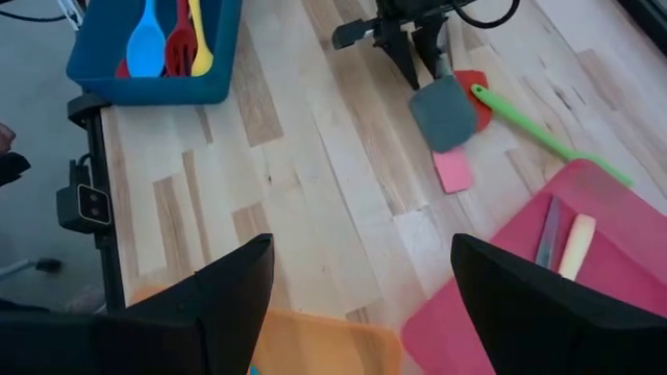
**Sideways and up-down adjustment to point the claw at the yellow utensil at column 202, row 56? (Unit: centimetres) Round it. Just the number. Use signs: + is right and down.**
[-19, -6]

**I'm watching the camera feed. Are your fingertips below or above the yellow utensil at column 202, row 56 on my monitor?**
below

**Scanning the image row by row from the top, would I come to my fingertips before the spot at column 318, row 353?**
yes

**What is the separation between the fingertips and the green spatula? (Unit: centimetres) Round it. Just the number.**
37

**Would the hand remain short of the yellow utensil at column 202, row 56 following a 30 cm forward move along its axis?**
yes

